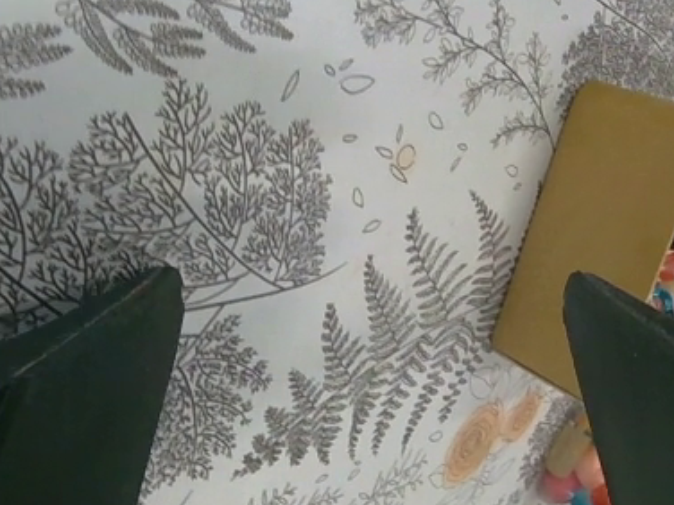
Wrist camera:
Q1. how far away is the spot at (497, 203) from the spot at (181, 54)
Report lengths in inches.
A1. 5.3 inches

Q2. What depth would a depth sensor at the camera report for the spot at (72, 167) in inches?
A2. 5.1 inches

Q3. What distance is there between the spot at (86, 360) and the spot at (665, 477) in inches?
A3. 3.3 inches

